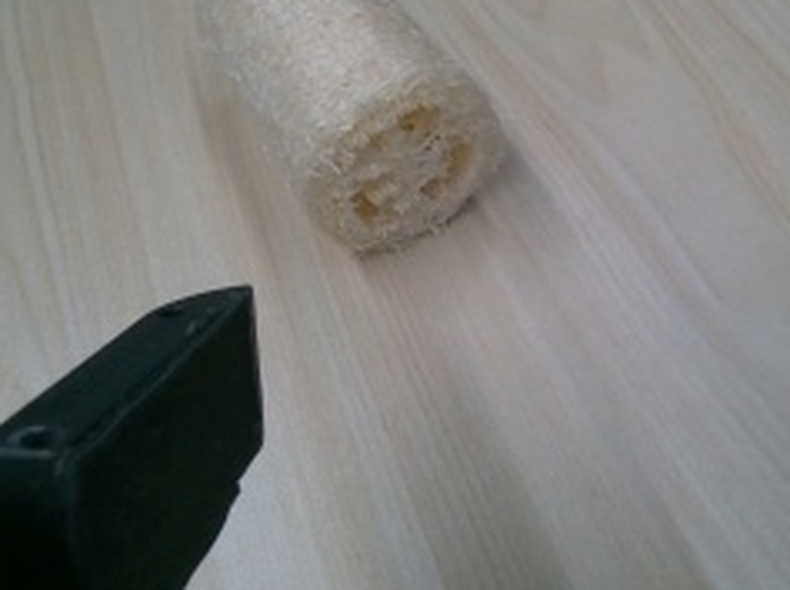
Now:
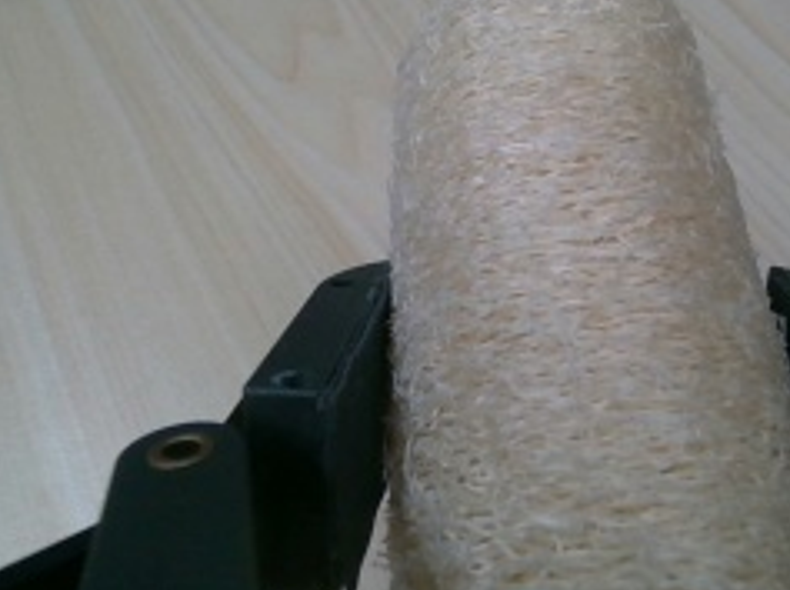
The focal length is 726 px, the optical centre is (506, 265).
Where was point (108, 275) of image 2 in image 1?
hidden
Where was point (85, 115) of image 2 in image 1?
hidden
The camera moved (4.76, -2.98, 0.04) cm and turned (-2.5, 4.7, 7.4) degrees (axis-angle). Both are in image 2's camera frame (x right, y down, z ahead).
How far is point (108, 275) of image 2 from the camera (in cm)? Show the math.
In image 1: hidden, so can't triangulate
Depth by eye: about 19.1 cm
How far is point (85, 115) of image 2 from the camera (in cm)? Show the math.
In image 1: hidden, so can't triangulate
Depth by eye: about 22.0 cm
